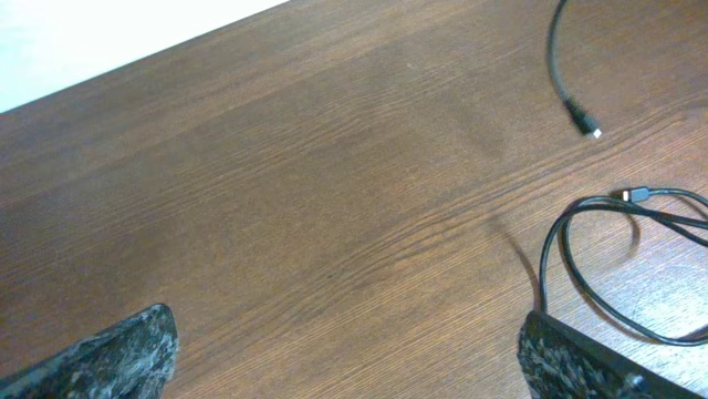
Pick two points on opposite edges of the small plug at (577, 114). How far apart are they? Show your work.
Actual size ≈ 5.8 cm
Opposite edges: (564, 101), (599, 137)
Size in the image = √((599 - 564)² + (137 - 101)²) = 50 px
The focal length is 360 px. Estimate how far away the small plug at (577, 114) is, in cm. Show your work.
Distance from the camera = focal length × actual size / size in the image = 360 × 5.8 / 50 = 41.8 cm
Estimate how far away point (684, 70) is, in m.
0.442
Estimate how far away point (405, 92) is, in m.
0.452
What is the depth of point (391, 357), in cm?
33.4
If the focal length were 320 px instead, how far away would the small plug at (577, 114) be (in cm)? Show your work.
Distance from the camera = focal length × actual size / size in the image = 320 × 5.8 / 50 = 37.1 cm
